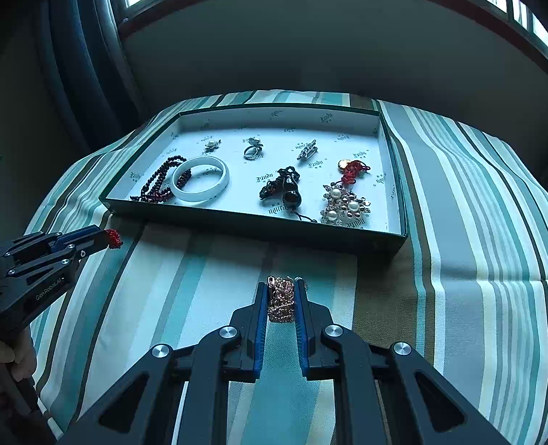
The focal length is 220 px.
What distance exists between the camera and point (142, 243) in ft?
0.681

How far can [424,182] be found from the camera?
8.51 inches

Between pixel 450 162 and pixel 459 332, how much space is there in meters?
0.238

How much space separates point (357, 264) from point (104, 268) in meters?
0.260

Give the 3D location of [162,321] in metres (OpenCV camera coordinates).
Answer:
(-0.094, 0.081, 0.154)

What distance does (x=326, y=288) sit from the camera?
15.8 centimetres

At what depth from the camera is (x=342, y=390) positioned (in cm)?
4.6

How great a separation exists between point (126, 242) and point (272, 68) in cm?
68.4

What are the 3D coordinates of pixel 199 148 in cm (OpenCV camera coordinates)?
(-11.0, -11.0, 30.4)

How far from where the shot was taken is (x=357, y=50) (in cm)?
49.1

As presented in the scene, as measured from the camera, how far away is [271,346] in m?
0.136

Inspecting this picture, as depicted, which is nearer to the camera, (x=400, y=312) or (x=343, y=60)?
(x=400, y=312)

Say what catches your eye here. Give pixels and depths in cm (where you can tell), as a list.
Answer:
- bunched rose-gold chain [281,299]
- shallow green box [256,225]: 17.1 cm
- white bangle [200,181]
- black pendant [287,188]: 20.3 cm

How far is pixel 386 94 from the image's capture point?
0.577 m

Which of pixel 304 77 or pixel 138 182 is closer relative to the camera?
pixel 138 182

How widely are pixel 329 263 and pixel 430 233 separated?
10.6cm

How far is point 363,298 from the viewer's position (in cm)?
14.8

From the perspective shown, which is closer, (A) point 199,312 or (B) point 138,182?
(A) point 199,312
